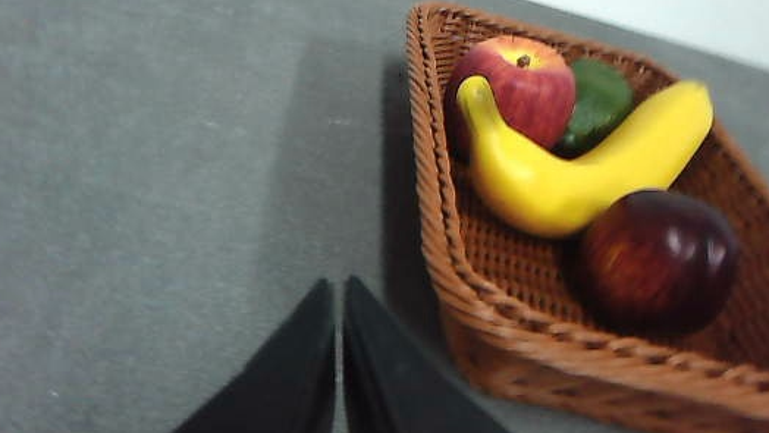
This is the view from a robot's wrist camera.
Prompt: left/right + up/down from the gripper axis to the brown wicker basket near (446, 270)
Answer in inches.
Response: 1.4in right, then 2.0in down

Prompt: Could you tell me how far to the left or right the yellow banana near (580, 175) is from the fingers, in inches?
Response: 4.5in right

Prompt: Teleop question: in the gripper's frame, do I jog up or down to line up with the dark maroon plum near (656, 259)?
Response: down

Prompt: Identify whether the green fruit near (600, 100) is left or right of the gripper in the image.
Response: right

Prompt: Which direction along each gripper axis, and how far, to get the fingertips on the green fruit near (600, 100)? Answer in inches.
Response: 6.0in right, then 1.8in down, then 10.7in forward

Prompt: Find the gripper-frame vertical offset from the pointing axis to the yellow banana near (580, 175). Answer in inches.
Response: 2.3in down

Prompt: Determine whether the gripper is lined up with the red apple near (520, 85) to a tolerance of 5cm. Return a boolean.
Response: false

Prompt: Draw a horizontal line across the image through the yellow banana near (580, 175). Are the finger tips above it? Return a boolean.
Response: false

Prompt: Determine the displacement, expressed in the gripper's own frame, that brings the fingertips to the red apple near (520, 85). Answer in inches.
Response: 3.6in right, then 1.0in down, then 8.9in forward

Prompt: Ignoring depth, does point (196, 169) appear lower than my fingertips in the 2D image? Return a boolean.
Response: false

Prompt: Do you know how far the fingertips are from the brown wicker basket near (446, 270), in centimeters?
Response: 11.0cm

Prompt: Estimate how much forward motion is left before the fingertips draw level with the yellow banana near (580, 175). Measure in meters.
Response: 0.191m

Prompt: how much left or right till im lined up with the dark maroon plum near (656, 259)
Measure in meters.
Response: 0.129m right

